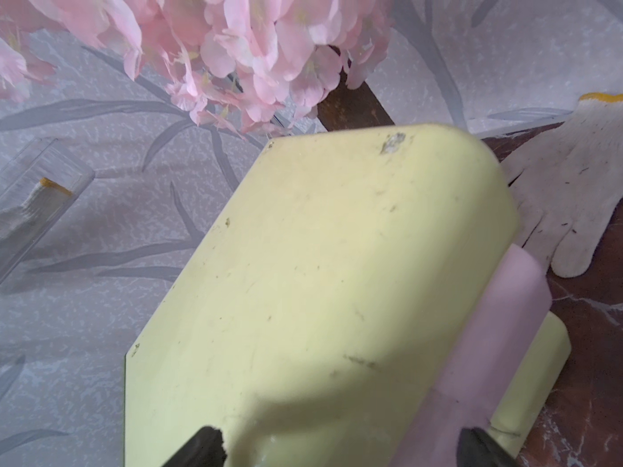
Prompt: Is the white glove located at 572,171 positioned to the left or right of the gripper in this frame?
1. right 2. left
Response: 1.

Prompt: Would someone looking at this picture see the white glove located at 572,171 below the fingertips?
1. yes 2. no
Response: 2.

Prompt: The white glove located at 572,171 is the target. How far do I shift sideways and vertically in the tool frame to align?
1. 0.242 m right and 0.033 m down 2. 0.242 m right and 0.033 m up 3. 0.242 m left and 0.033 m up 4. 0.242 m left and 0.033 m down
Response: 2.

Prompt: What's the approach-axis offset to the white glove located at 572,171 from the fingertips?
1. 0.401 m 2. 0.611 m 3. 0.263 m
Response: 3.

